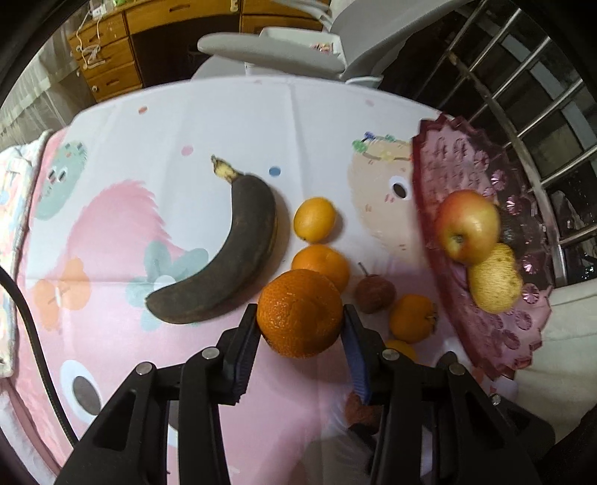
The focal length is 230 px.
Q: I'd like to know which is nearer the camera: the point at [452, 144] or the point at [321, 299].
A: the point at [321, 299]
Q: I'd like to know which is nearer the camera: the point at [309, 127] or the point at [315, 235].
A: the point at [315, 235]
Q: depth of the point at [488, 253]
A: 151mm
Q: What's the z-distance of the point at [113, 343] from the camera?
A: 135mm
Q: How far does the camera sit from the point at [321, 356]?
A: 164mm
